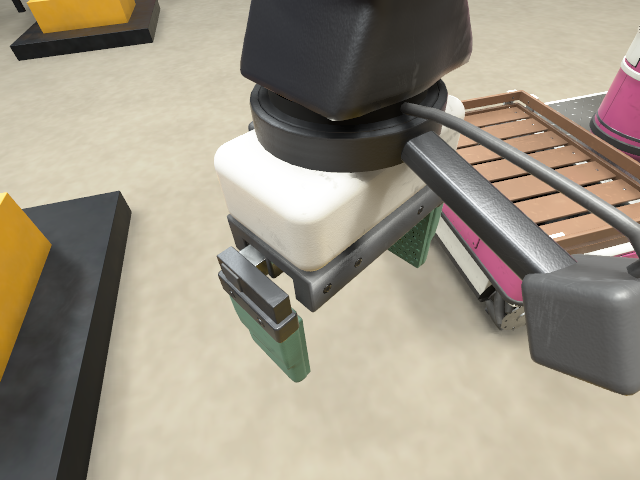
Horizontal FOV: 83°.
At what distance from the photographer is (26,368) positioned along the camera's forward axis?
72.1 cm

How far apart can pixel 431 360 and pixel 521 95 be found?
74.9cm

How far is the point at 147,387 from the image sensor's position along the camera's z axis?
77.3cm

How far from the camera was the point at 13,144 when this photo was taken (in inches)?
61.36

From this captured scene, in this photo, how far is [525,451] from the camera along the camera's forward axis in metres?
0.652

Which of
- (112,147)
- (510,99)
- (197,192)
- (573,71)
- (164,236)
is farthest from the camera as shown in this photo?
(573,71)

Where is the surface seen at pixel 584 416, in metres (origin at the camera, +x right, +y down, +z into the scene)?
(0.506, 0.337, 0.687)

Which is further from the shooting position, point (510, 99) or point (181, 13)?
point (181, 13)

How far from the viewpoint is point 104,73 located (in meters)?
2.097

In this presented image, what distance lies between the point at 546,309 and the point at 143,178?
144.7cm

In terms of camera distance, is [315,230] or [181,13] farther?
[181,13]

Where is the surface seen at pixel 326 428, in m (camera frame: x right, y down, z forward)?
(0.013, 0.365, 0.697)

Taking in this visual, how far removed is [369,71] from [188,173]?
1.352m

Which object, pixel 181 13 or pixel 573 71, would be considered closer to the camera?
pixel 573 71

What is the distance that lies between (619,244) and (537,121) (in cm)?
43.3

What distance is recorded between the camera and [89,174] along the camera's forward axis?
53.64 inches

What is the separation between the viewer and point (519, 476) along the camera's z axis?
626mm

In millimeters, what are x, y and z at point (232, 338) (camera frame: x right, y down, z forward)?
(-205, 231, 844)

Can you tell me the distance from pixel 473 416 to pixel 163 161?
4.318 ft

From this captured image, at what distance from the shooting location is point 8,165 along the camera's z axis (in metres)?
1.439

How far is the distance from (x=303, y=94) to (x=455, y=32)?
0.049 metres

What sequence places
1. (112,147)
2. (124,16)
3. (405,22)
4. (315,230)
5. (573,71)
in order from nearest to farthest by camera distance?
1. (405,22)
2. (315,230)
3. (112,147)
4. (573,71)
5. (124,16)

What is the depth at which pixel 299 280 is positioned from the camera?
0.429ft
